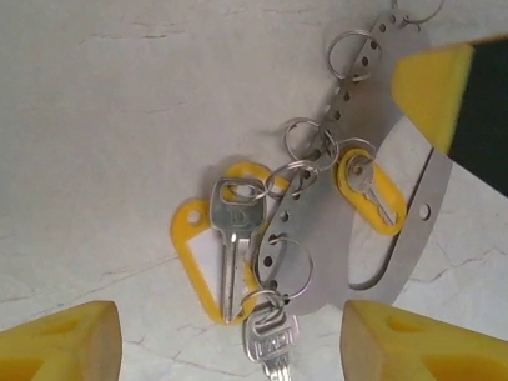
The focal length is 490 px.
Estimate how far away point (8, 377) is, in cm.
7.3
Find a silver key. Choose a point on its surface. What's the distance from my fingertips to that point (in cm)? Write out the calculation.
Where the fingertips would meet: pixel (230, 328), depth ≈ 9.3 cm
Silver key: pixel (237, 215), depth ≈ 18.7 cm
Ahead = object depth − fingertip depth = 18.7 − 9.3 = 9.4 cm
Right of the fingertips ≈ 0.4 cm
Down from the fingertips ≈ -0.8 cm
Straight-line distance = √(ahead² + right² + down²) = √(9.4² + 0.4² + (-0.8)²) = 9.4 cm
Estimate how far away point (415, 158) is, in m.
0.236
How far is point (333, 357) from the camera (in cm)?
20.5
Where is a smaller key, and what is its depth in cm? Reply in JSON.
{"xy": [362, 166], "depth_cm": 21.5}
